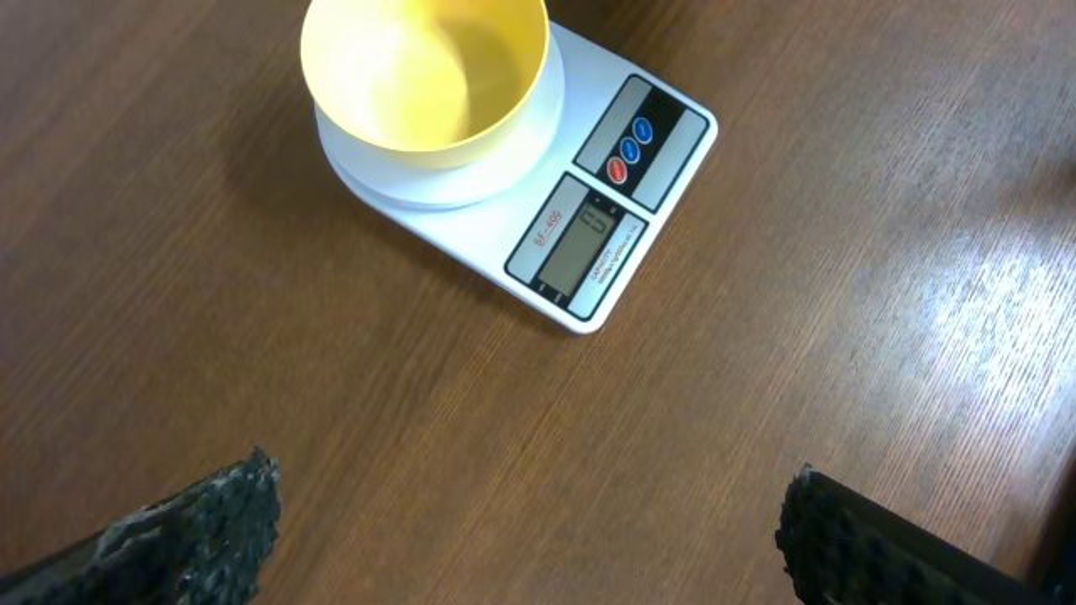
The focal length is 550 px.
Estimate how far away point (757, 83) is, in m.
0.34
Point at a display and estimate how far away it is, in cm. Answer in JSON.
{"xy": [565, 268], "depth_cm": 30.0}
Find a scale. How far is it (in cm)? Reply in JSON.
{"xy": [547, 215], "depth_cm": 30.3}
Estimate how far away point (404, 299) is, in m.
0.32
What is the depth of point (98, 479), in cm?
30.6
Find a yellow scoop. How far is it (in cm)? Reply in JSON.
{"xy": [421, 66], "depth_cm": 30.2}
